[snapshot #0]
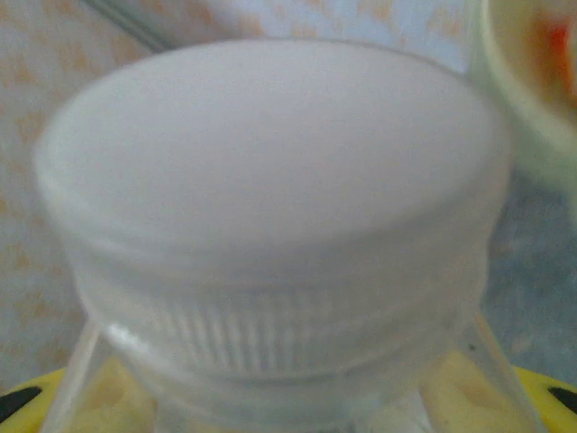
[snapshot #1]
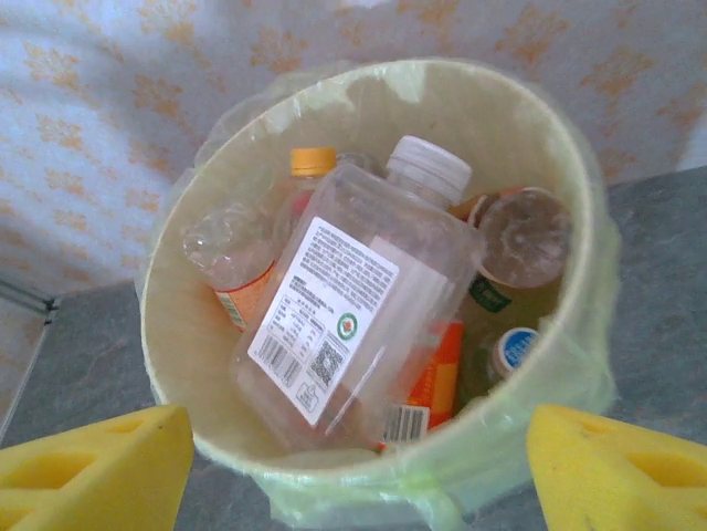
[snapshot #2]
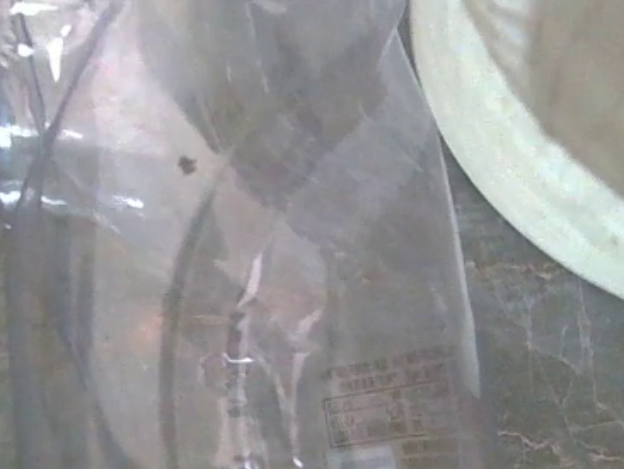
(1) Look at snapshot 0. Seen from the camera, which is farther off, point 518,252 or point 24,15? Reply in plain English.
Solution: Between point 518,252 and point 24,15, the one lying at greater depth is point 24,15.
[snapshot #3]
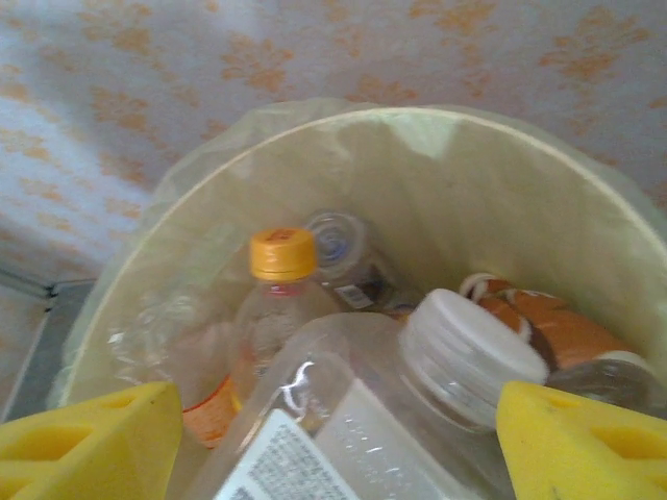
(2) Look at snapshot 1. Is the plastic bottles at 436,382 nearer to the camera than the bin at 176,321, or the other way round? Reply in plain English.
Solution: Of the plastic bottles at 436,382 and the bin at 176,321, the one nearer the lens is the plastic bottles.
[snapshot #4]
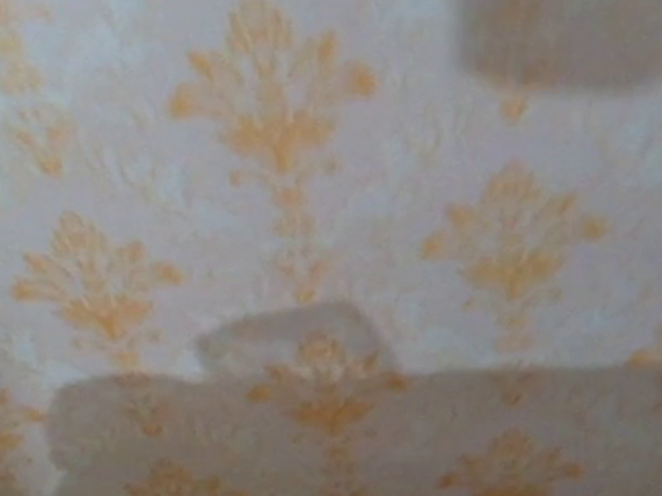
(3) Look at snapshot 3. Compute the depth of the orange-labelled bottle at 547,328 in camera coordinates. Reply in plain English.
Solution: Relative to the camera, the orange-labelled bottle at 547,328 sits at a depth of 0.162 m.
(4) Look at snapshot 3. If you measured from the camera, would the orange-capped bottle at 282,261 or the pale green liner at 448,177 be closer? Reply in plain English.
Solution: Of the pale green liner at 448,177 and the orange-capped bottle at 282,261, the one nearer the lens is the orange-capped bottle.
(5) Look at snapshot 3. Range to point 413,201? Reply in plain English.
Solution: Point 413,201 lies at roughly 0.248 m from the camera.
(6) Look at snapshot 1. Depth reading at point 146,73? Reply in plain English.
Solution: Point 146,73 has a depth from the camera of 0.414 m.
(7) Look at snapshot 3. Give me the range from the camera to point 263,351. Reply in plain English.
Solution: In camera coordinates, point 263,351 has a depth of 0.197 m.
